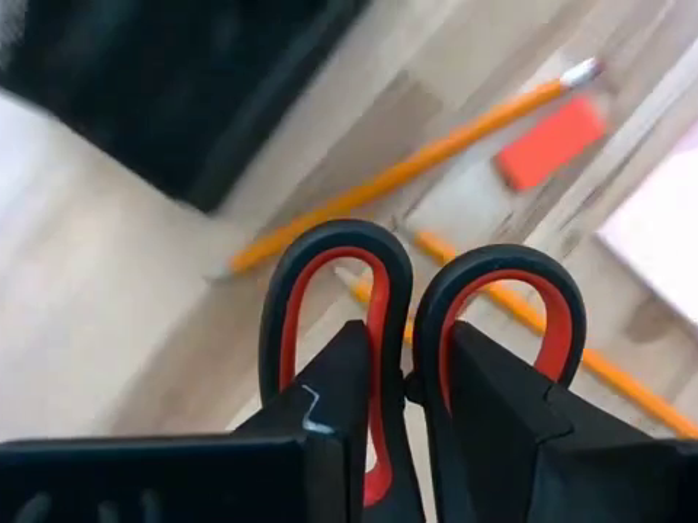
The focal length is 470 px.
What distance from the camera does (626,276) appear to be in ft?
0.62

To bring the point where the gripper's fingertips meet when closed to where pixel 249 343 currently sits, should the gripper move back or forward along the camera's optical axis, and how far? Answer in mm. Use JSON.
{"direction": "forward", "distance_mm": 86}

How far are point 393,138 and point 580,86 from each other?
3.21 inches

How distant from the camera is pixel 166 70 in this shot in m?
0.19

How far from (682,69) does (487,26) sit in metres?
0.09

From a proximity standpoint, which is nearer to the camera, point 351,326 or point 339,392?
point 339,392

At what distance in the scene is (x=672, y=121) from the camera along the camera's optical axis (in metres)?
0.19

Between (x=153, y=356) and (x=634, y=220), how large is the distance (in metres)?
0.21

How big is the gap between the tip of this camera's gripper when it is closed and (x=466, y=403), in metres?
0.02

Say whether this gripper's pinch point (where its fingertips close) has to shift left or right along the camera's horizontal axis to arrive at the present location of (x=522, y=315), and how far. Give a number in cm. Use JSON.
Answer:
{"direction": "right", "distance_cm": 5.4}

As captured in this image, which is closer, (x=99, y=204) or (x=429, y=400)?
(x=429, y=400)

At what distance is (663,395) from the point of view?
18.9 cm

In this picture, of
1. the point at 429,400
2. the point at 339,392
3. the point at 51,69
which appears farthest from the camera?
the point at 51,69

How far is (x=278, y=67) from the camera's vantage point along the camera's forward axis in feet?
0.61

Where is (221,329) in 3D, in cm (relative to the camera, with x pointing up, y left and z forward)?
(-2.8, 5.2, 19.5)

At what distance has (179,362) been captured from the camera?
0.640ft

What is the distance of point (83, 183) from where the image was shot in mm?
197

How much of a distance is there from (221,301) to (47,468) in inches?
6.42

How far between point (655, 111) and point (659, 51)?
2.5 centimetres

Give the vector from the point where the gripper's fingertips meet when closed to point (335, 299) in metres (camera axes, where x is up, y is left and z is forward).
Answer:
(0.004, 0.022, 0.085)

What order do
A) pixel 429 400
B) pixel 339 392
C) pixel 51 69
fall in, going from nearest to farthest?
pixel 339 392, pixel 429 400, pixel 51 69

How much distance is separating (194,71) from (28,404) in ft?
0.49

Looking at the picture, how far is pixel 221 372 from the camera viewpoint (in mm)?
195

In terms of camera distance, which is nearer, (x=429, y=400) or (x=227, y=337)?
(x=429, y=400)

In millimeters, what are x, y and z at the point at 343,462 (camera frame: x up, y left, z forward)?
(-26, 1, 61)

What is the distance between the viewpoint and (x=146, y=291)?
0.640 ft

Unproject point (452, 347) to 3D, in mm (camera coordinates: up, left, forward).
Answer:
(-18, -21, 96)
